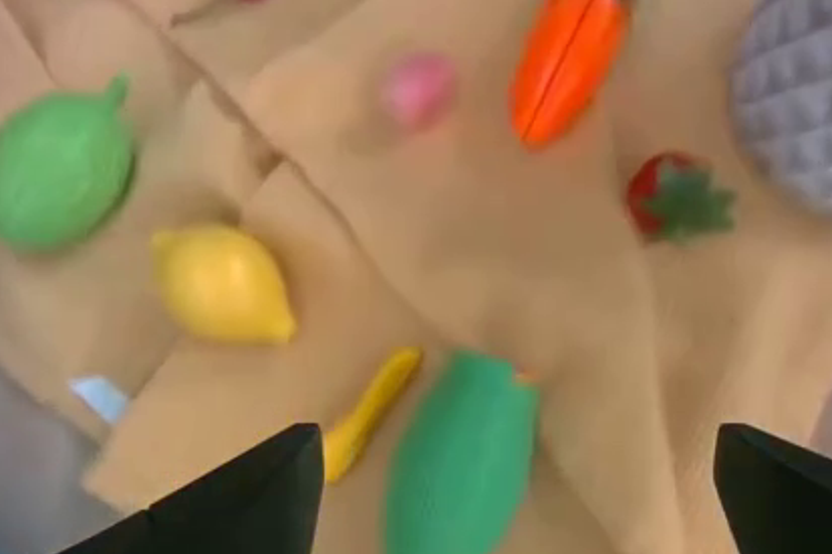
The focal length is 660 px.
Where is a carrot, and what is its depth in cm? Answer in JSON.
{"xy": [575, 39], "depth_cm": 25.4}
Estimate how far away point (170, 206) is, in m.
0.282
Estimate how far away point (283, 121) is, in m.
0.277
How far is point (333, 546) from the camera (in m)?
0.250
